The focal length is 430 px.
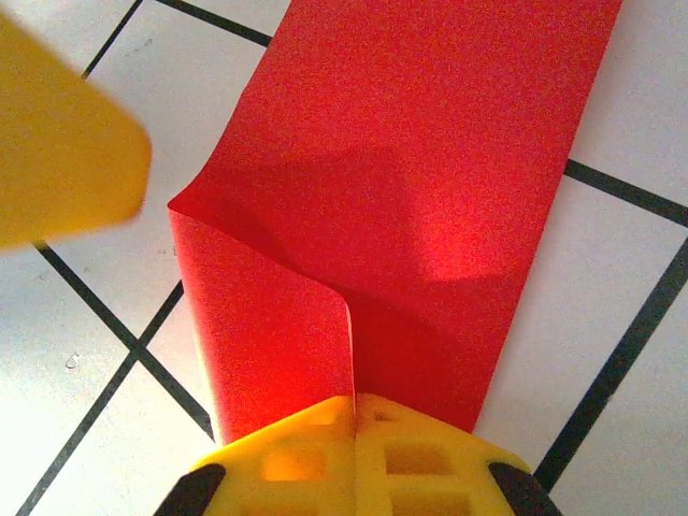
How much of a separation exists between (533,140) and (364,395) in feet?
0.223

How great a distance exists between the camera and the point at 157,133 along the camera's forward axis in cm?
14.3

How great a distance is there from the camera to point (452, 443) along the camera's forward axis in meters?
0.068

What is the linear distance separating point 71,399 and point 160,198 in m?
0.066

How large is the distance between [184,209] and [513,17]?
103 millimetres

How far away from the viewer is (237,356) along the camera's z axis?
10.5cm

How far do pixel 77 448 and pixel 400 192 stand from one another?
115mm

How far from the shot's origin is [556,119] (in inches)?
3.77

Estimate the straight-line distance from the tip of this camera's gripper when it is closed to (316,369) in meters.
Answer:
0.014

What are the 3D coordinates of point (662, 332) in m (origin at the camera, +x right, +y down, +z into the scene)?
(0.062, 0.014, 0.082)

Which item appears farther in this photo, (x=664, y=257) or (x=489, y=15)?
(x=489, y=15)

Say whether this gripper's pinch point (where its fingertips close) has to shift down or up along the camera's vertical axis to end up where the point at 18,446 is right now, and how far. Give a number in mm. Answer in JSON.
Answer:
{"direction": "down", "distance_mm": 21}

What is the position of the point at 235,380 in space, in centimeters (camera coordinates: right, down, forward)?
(-2.6, 2.9, 10.4)

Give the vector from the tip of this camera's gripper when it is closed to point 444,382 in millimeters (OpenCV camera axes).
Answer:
(19, -9, -3)

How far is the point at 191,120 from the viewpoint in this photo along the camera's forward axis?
0.139 meters

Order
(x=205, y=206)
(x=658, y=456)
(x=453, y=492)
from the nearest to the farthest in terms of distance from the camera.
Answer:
(x=453, y=492) < (x=658, y=456) < (x=205, y=206)

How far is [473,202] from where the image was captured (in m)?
0.097

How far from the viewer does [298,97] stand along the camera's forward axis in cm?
12.4

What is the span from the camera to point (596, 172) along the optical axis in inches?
3.69

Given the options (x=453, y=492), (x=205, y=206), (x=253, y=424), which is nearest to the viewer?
(x=453, y=492)

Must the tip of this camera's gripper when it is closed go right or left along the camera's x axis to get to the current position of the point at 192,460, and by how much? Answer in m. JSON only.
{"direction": "left", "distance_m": 0.041}

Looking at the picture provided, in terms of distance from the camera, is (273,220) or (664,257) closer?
(664,257)

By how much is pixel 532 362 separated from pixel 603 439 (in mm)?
18

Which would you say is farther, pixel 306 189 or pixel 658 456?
pixel 306 189

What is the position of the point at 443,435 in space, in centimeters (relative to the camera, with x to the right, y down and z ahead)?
(1.7, 2.9, 7.0)

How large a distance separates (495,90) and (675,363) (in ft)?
0.228

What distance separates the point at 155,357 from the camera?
12.0cm
